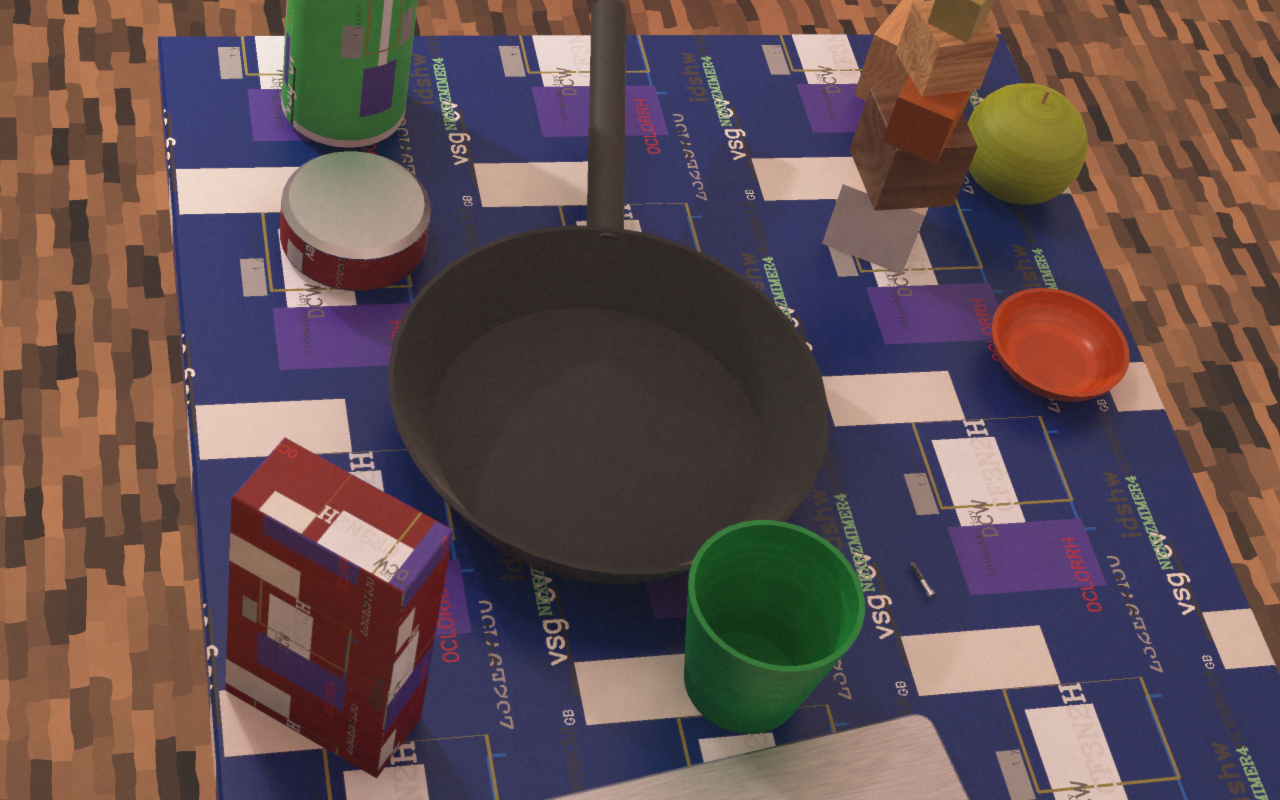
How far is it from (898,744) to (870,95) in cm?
39.2

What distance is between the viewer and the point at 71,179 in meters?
2.29

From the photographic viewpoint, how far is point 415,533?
0.90 meters

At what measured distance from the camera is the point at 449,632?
1.06 meters

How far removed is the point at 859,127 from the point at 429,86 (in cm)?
27.4

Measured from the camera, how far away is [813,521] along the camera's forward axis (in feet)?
3.77

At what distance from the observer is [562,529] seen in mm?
1111

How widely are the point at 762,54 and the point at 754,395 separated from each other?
0.30 metres

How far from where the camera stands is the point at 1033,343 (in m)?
1.26

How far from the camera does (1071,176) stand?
1.30 meters

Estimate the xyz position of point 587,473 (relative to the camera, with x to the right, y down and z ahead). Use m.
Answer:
(-0.029, 0.040, 1.137)

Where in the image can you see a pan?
(605, 382)

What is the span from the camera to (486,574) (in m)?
1.09

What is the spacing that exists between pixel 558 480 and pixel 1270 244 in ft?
5.43

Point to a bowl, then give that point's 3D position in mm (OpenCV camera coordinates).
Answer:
[1059,344], at (253, -33, 1259)

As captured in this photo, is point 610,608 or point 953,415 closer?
point 610,608

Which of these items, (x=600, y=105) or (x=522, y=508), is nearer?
(x=522, y=508)

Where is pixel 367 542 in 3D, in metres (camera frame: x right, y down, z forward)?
(-0.117, 0.061, 0.894)

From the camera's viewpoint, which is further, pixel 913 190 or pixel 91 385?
pixel 91 385
